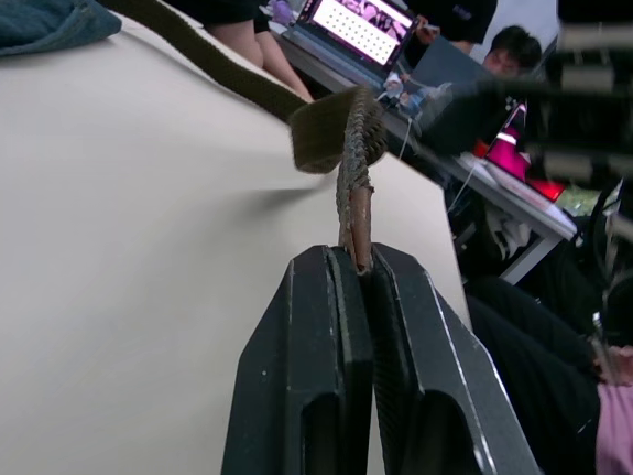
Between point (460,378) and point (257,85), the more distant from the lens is point (257,85).
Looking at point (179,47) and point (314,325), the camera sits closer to point (314,325).
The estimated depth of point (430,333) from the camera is 6.4 centimetres.
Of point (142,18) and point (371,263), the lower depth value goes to point (371,263).
